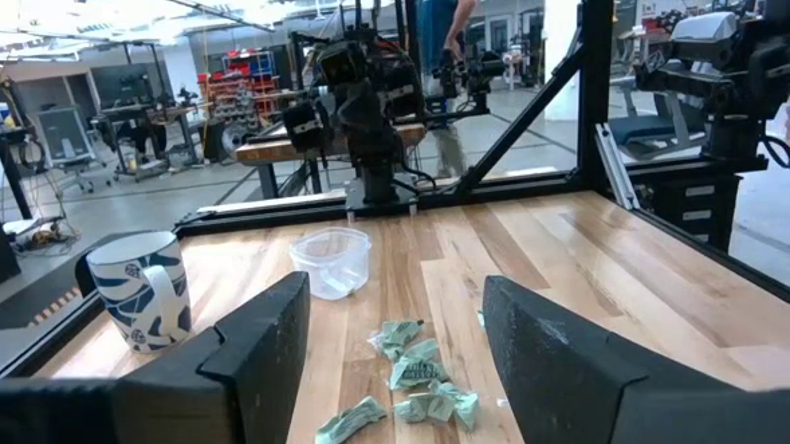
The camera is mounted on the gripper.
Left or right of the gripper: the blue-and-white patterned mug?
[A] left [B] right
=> [A]
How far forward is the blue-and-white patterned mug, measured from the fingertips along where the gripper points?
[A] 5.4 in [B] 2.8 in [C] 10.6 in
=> [C]
